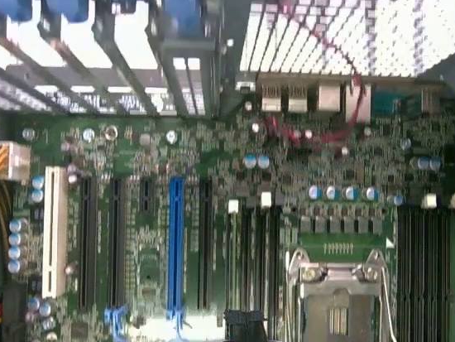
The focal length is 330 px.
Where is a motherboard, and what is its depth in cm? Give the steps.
Pixel: (161, 224)
Edges: (9, 255), (396, 228)
Apparent span = √((396 − 9)² + (255 − 228)²) = 388 px
True span ≈ 27.2 cm
Distance from the camera = focal length × true span ÷ apparent span = 330 × 27.2 ÷ 388 = 23.1 cm
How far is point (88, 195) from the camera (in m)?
0.222
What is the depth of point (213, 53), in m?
0.132
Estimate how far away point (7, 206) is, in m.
0.222
